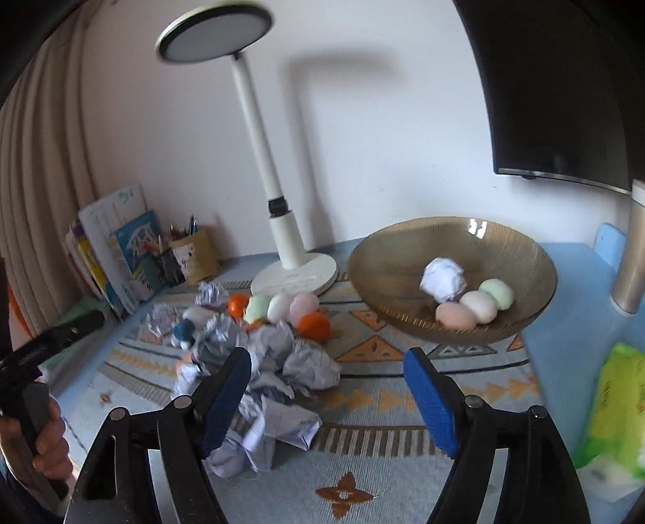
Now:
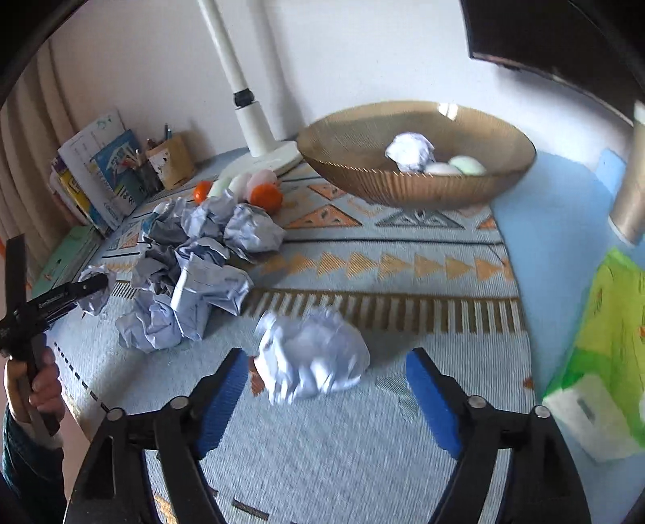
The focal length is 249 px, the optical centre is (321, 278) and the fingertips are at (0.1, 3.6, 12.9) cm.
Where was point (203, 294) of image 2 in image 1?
[278, 436]
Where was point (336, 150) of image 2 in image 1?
[376, 278]
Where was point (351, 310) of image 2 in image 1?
[415, 443]
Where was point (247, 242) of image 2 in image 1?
[312, 381]
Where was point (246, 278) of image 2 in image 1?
[317, 419]
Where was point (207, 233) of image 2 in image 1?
[264, 367]
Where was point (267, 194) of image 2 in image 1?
[317, 325]
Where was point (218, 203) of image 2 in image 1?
[276, 338]
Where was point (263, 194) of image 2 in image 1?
[312, 325]
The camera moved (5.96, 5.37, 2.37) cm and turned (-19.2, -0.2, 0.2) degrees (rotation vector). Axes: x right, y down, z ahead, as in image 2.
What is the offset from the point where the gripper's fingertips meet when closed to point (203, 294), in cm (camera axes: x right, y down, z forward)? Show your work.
Same point in image 1: (278, 436)
Lens distortion: noticeable, but triangulation still works here
With the camera's turn undone = (278, 436) rotated by (19.2, 0.2, -0.2) degrees = (285, 336)
Parallax in x = 285 - 203 = 82 px
Pixels from centre = 285 - 321 = -36 px
Depth = (focal length * move right - pixels from centre * move ahead) / parallax = (249 * 5.96 - (-36) * 2.37) / 82 = (1484.04 - (-85.32)) / 82 = 1569.36 / 82 = 19.1 cm
Right of the camera ≈ -9.9 cm
Down from the camera ≈ 1.4 cm
From the fingertips = (right, down, depth) - fingertips = (-9.9, 1.4, 19.1) - (0.1, 3.6, 12.9) = (-10.0, -2.2, 6.2) cm
Between the fingers? no
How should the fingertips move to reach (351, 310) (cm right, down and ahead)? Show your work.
Same point in image 1: (415, 443)
Lens distortion: too large to triangulate
Estimated depth ≈ 18.1 cm
Right of the camera = (x - centre x) * depth / focal length = (351 - 321) * 18.1 / 249 = 2.2 cm
Down from the camera = (y - centre y) * depth / focal length = (310 - 278) * 18.1 / 249 = 2.3 cm
From the fingertips = (right, down, depth) - fingertips = (2.2, 2.3, 18.1) - (0.1, 3.6, 12.9) = (2.1, -1.3, 5.2) cm
Between the fingers? no
